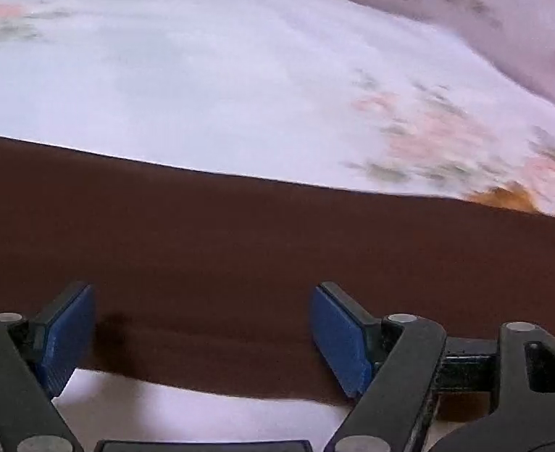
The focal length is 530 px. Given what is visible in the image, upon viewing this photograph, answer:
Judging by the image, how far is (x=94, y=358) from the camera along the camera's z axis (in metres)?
0.174

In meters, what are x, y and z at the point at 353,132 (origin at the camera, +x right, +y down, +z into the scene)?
(0.044, -0.053, 0.307)

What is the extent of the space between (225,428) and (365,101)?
9.26 inches

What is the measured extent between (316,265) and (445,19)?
0.952 ft

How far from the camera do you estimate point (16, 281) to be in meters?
0.194

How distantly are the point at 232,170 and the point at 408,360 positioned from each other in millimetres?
193

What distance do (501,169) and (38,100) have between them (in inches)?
10.97

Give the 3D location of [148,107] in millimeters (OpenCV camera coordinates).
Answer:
(-76, -70, 308)

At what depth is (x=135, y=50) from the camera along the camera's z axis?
14.46 inches

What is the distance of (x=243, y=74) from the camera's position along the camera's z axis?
13.70 inches

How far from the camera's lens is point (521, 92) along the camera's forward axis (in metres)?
0.369

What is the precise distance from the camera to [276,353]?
18.3 cm

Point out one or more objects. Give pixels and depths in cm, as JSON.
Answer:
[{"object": "bed", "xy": [205, 39], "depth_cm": 38.5}, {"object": "dark maroon garment", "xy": [60, 213], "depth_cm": 22.7}]

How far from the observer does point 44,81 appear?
0.325 m

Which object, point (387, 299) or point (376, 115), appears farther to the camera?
point (376, 115)

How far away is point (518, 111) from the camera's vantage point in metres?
0.347

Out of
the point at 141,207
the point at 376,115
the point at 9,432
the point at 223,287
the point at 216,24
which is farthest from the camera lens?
the point at 216,24
